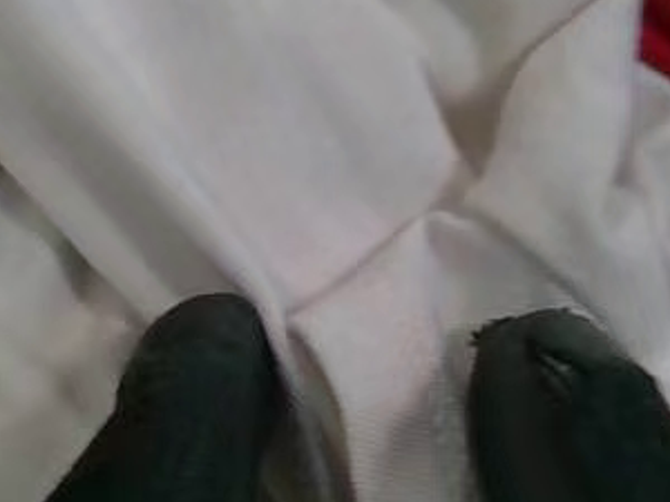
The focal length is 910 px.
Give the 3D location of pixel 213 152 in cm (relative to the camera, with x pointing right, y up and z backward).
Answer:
(-1.5, 1.2, -11.6)

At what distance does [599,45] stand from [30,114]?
75 millimetres

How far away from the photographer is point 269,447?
0.330ft

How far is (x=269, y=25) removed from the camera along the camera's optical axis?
123 millimetres

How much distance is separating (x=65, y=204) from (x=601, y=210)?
0.065 metres

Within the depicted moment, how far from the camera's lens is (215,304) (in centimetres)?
9.9

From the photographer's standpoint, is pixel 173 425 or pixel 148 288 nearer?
pixel 173 425

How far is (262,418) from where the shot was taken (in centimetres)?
8.7

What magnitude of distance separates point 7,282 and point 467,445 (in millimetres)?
62

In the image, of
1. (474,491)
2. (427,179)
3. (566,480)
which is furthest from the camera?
(427,179)

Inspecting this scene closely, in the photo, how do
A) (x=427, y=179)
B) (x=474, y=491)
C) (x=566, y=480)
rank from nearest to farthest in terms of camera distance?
(x=566, y=480) < (x=474, y=491) < (x=427, y=179)

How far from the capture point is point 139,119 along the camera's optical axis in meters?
0.113

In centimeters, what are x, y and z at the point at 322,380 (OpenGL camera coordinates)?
(-0.1, -1.4, -9.8)

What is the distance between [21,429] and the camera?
0.355 feet

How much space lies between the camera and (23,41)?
11.9 centimetres

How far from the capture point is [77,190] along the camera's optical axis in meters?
0.115

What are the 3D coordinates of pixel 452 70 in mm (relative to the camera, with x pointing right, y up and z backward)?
(16, 25, -128)

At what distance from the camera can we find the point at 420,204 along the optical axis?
0.116m

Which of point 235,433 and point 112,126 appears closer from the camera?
point 235,433

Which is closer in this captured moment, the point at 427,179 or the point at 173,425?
the point at 173,425

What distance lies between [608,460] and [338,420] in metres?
0.034

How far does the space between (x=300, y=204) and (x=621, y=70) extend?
46mm
